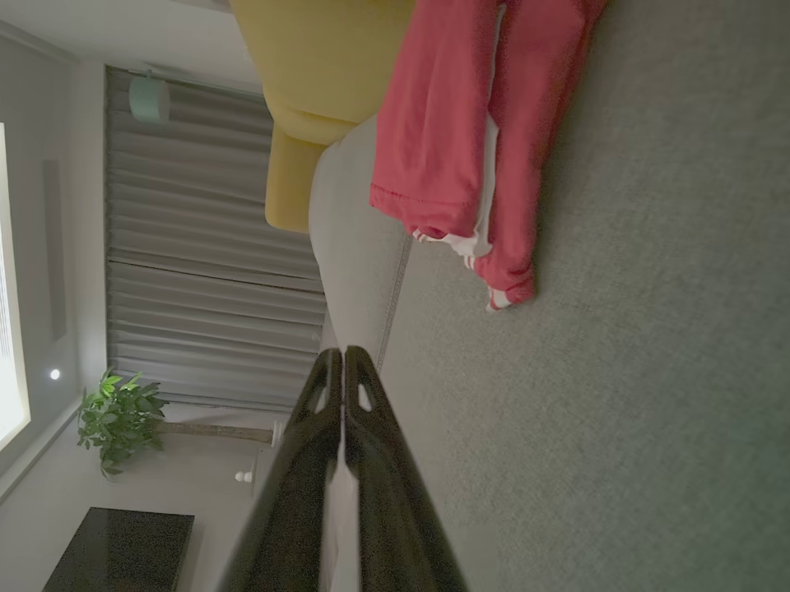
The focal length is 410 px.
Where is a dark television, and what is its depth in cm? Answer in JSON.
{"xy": [124, 553], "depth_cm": 245.1}
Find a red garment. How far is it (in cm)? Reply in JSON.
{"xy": [439, 99], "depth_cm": 20.5}
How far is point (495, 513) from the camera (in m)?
0.200
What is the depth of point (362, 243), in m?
0.729
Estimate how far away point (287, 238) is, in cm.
361.9
